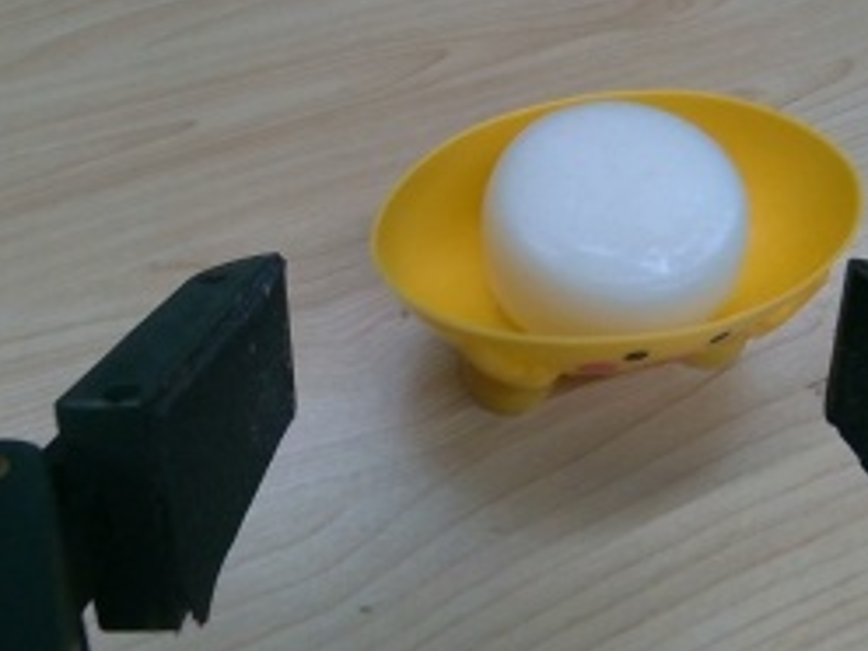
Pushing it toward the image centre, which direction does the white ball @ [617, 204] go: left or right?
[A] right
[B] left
[B]

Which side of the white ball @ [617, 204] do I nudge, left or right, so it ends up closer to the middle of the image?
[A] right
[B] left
[A]

